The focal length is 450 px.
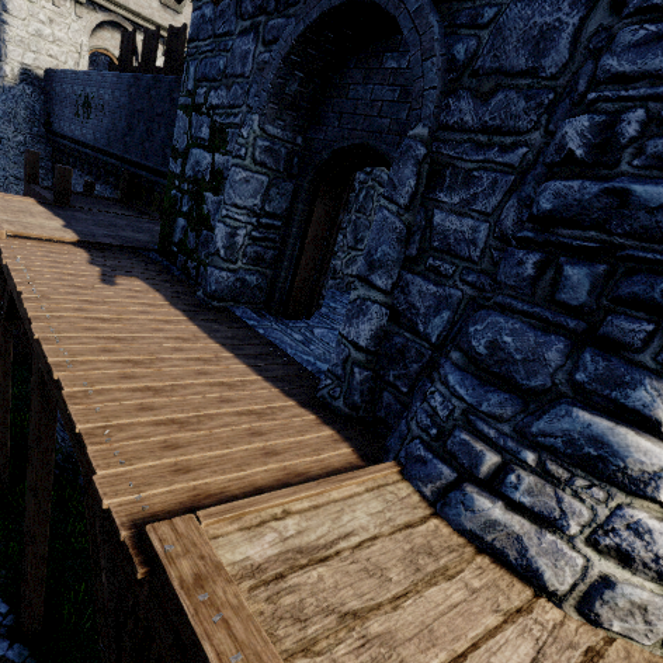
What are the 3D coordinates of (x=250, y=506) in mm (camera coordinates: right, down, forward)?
(-551, 1184, 2912)

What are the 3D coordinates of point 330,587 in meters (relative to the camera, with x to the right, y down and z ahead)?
(-0.01, 1.51, 2.55)

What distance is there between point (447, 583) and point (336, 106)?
20.5 ft

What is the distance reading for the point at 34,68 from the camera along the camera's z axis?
68.1 ft

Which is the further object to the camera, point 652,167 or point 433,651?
point 652,167

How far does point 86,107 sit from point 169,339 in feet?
55.2

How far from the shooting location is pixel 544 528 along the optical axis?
10.3ft

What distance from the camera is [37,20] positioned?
66.4 ft

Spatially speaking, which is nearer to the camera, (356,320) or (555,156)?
(555,156)

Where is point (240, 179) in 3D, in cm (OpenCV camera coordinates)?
(-139, -226, 682)

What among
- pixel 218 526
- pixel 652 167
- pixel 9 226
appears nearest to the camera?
pixel 218 526

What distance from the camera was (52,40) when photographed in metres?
21.0

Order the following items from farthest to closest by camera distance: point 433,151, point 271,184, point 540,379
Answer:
point 271,184, point 433,151, point 540,379

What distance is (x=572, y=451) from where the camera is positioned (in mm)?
3191

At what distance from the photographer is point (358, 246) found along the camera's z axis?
1117 centimetres

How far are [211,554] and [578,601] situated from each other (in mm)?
2385

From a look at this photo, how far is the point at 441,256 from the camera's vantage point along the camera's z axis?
4461 millimetres

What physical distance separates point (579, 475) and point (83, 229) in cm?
1010

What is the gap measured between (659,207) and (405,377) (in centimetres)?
244

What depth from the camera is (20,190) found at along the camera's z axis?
835 inches

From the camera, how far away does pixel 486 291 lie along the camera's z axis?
4.10 m

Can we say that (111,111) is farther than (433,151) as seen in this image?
Yes

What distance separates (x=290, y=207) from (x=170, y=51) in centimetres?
1133
